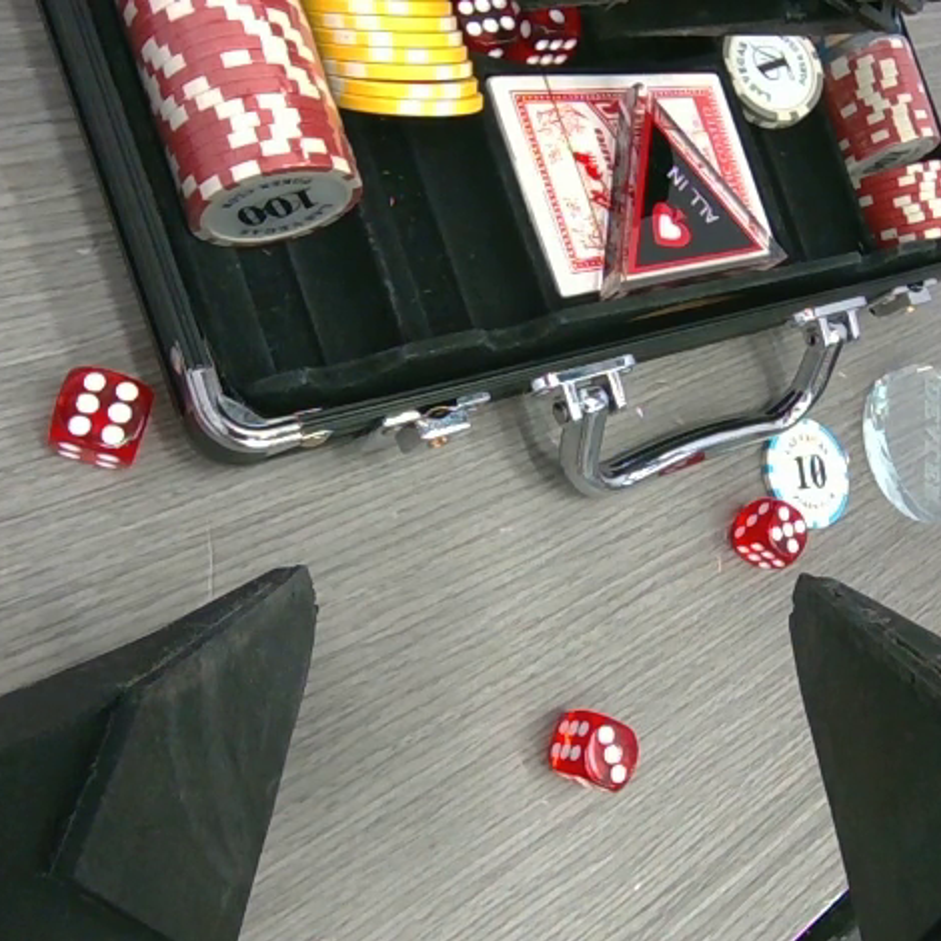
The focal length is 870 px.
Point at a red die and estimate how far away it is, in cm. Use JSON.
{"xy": [101, 411], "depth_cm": 18.2}
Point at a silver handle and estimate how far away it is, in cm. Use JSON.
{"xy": [591, 385], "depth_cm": 23.1}
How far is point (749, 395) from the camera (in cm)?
30.5
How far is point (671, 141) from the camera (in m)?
0.261
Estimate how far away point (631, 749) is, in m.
0.232
